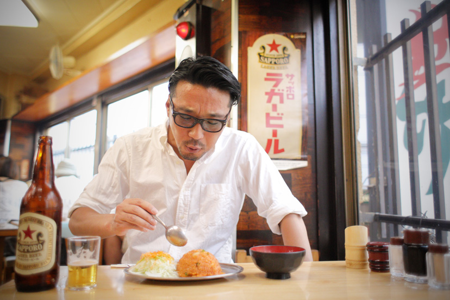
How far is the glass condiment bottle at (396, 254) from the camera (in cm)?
88.7
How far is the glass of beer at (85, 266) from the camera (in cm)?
74.0
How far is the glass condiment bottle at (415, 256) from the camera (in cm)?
82.2
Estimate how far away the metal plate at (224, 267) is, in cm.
79.7
